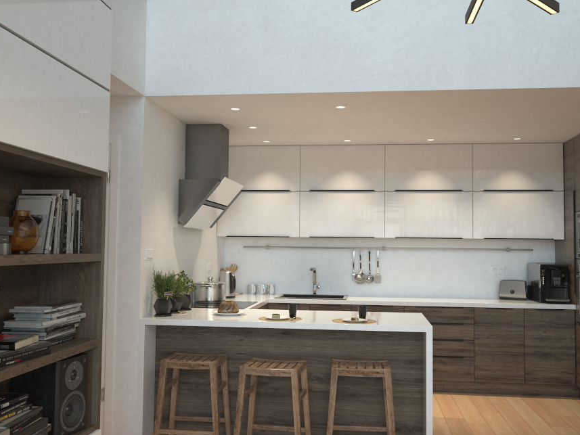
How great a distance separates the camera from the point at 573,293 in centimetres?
553

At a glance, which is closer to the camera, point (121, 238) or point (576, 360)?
point (121, 238)

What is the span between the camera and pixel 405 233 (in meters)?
5.98

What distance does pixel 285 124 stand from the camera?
5146 millimetres

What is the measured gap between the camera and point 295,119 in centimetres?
492

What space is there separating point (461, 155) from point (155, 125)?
10.1 feet

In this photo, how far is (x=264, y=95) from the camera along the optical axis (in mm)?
4145

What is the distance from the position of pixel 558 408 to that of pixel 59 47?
4.80m

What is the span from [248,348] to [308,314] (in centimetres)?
55

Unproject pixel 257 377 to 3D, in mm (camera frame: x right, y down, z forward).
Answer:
(-220, 1082, 4072)

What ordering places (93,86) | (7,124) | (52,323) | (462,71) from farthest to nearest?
(462,71) > (93,86) > (52,323) > (7,124)

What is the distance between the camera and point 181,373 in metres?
4.31

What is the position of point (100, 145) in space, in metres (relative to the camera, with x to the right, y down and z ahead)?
(-0.87, -0.33, 2.75)

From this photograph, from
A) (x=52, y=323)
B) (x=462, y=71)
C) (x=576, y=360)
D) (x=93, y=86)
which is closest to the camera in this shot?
(x=52, y=323)

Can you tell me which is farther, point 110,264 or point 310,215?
point 310,215

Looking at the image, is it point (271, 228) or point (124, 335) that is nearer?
point (124, 335)

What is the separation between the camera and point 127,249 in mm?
4177

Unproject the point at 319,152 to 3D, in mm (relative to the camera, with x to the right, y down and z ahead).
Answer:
(298, -665, 6137)

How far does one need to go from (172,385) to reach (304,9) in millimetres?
2734

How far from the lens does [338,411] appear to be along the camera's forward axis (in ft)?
13.6

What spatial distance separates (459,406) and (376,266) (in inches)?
66.9

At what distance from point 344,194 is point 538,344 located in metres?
2.30

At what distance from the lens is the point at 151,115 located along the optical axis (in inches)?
171
